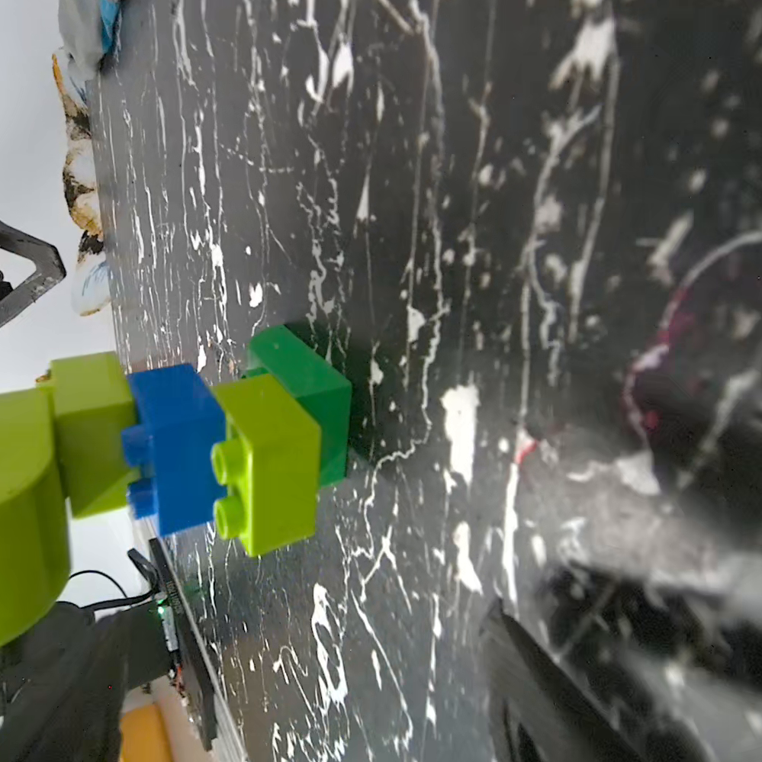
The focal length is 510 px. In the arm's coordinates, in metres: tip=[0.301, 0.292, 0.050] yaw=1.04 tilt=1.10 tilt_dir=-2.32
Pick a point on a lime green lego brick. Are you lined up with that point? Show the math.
Lime green lego brick: at (268, 455)
Where the gripper would land if lowered vertically: (470, 575)
Gap right in the picture ≈ -0.034 m
Gap up in the picture ≈ 0.020 m
Picture right, in the arm's axes = (cos(yaw), sin(yaw)) = (cos(1.04), sin(1.04)) = (0.506, 0.862)
Picture up, in the arm's axes = (-sin(yaw), cos(yaw)) = (-0.862, 0.506)
Move = gap right × picture right + gap up × picture up = -0.034 × (0.506, 0.862) + 0.020 × (-0.862, 0.506) = (-0.034, -0.019) m
Target = tip + move = (0.301, 0.292) + (-0.034, -0.019) = (0.267, 0.273) m
Length of the move = √((-0.034)² + (-0.019)²) = 0.039 m
Lined up (within 0.02 m)? 0.039 ≥ 0.02, so no
